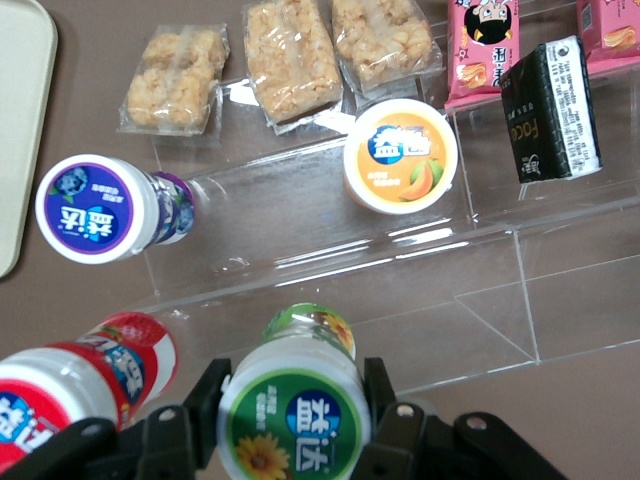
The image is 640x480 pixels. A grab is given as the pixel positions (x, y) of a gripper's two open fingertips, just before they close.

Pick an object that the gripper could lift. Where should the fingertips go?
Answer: [[122, 143], [124, 275]]

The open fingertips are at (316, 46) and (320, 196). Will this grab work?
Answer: No

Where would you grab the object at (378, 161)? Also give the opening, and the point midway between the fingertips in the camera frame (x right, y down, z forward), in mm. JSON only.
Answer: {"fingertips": [[343, 113], [439, 215]], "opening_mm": 76, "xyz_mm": [37, -42, 212]}

